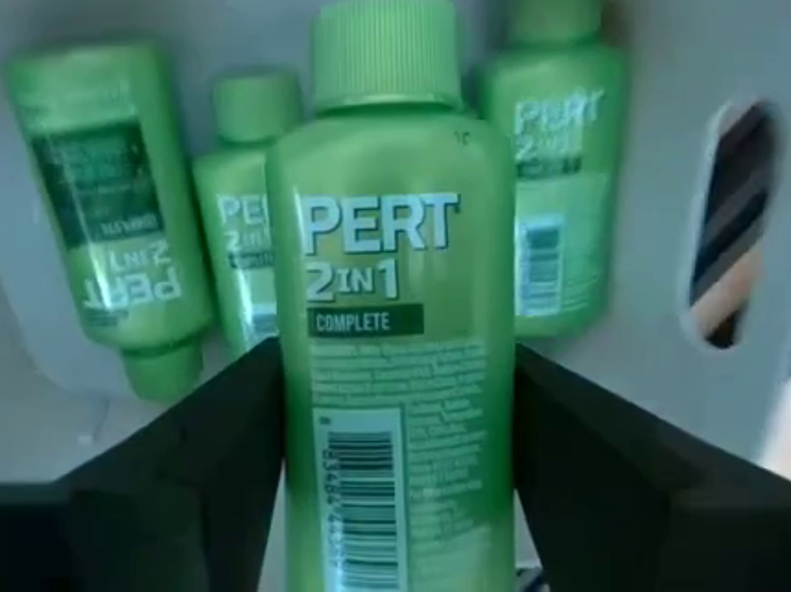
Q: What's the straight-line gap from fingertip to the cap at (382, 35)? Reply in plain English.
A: The cap at (382, 35) sits 0.057 m from the gripper's fingertips.
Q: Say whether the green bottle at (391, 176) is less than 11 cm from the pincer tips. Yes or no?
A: yes
